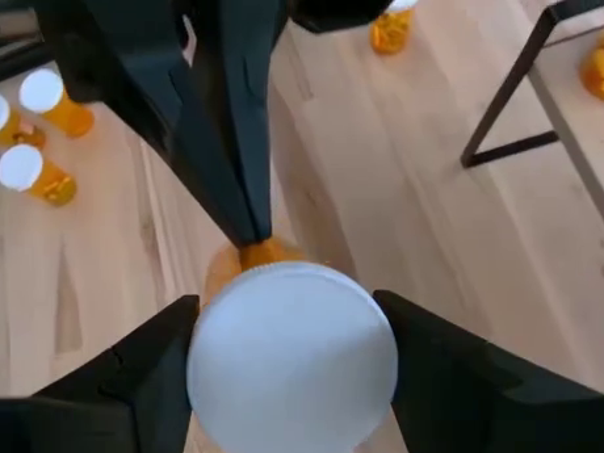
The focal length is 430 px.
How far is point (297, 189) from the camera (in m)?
0.401
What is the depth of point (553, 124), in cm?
23.0
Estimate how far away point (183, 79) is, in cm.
10.6
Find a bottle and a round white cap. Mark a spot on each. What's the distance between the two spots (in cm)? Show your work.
Bottle: pixel (391, 25), depth ≈ 38.6 cm
Round white cap: pixel (41, 89), depth ≈ 42.1 cm
Offset in the image plane ≈ 33.9 cm
Depth offset = 42.1 - 38.6 = 3.5 cm
Total distance = √(offset in the image plane² + depth offset²) = √(33.9² + 3.5²) = 34.1 cm
